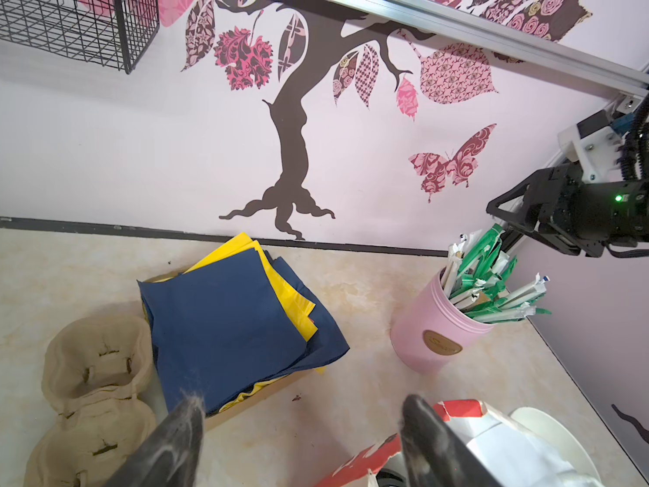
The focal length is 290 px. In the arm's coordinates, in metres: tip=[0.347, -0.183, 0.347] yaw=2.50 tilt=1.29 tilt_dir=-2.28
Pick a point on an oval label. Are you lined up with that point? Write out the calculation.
Oval label: pixel (440, 345)
Where the gripper would land if lowered vertically: below the picture
Offset right in the picture ≈ 0.286 m
Offset up in the picture ≈ 0.197 m
Picture right, in the arm's axes = (cos(yaw), sin(yaw)) = (cos(2.50), sin(2.50)) = (-0.801, 0.598)
Picture up, in the arm's axes = (-sin(yaw), cos(yaw)) = (-0.598, -0.801)
Move = offset right × picture right + offset up × picture up = 0.286 × (-0.801, 0.598) + 0.197 × (-0.598, -0.801) = (-0.347, 0.013) m
New position = tip + move = (0.347, -0.183) + (-0.347, 0.013) = (0.000, -0.170) m
Distance to move = √((-0.347)² + 0.013²) = 0.347 m
Lined up (within 0.02 m)? 0.347 ≥ 0.02, so no
